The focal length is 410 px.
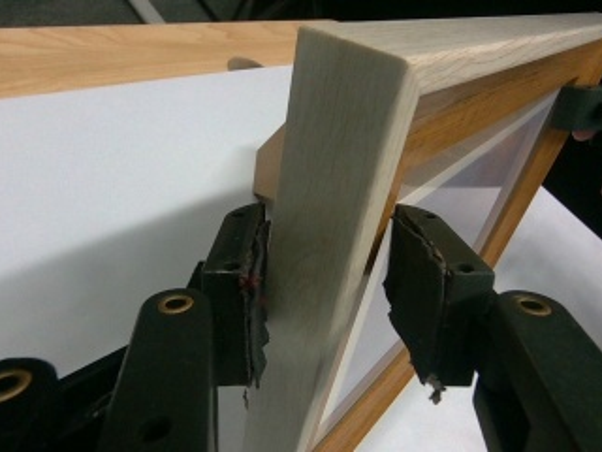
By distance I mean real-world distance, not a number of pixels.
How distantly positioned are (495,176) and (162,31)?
1.154 ft

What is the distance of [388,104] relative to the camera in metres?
0.068

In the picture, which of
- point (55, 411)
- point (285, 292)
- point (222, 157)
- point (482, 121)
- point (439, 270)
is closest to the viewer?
point (55, 411)

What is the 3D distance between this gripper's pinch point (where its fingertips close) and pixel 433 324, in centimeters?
4.2

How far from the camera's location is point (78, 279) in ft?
0.684

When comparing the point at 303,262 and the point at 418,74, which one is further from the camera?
the point at 303,262

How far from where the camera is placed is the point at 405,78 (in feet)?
0.218

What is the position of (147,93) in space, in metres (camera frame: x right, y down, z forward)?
(-0.119, -0.103, 0.313)

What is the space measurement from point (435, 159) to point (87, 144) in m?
0.226

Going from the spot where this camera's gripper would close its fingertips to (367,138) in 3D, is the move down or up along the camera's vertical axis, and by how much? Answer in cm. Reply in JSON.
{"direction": "up", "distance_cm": 2.3}

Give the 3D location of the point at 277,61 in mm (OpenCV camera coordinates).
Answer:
(-27, -187, 463)

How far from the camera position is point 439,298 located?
0.076 meters

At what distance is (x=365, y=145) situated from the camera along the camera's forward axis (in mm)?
73

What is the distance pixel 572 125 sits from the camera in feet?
0.749

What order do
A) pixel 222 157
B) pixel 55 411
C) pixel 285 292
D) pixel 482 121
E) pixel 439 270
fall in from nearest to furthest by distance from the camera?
1. pixel 55 411
2. pixel 439 270
3. pixel 285 292
4. pixel 482 121
5. pixel 222 157

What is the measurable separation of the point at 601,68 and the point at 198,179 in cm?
25.9

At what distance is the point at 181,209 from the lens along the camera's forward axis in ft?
0.861

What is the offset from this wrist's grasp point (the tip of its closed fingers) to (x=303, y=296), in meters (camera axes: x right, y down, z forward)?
(-0.006, 0.009, -0.020)

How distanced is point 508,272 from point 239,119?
27.6 cm

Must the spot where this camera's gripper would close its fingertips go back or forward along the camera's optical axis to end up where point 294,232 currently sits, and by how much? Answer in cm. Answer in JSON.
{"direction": "back", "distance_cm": 2.5}

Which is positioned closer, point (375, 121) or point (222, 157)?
point (375, 121)

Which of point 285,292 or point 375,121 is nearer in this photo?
point 375,121

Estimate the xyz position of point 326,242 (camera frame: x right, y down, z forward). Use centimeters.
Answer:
(0.5, 0.3, 8.5)

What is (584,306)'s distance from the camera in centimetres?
39.5

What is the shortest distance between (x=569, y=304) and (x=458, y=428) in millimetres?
211

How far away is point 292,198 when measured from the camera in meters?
0.085

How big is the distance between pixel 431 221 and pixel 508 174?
16.0 cm
